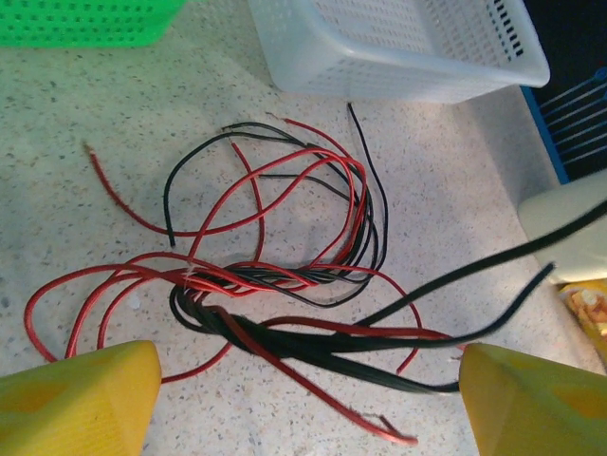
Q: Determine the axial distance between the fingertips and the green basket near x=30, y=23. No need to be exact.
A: 7 in
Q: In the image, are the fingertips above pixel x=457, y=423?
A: yes
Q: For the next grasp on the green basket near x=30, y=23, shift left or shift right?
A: left
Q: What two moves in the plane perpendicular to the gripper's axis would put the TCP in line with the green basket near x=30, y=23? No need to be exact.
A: left: 6 in / up: 3 in
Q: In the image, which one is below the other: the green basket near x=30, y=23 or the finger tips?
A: the finger tips
